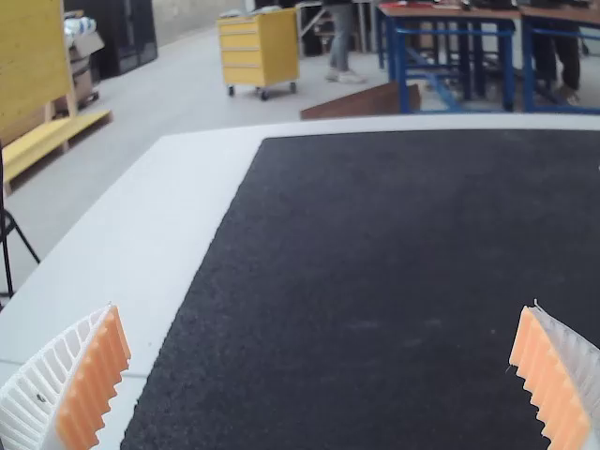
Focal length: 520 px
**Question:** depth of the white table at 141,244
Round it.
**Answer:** 65 centimeters.

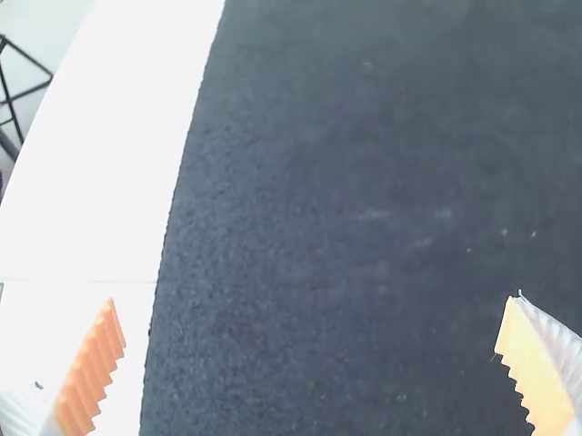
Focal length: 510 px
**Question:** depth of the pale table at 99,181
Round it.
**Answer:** 49 centimeters.

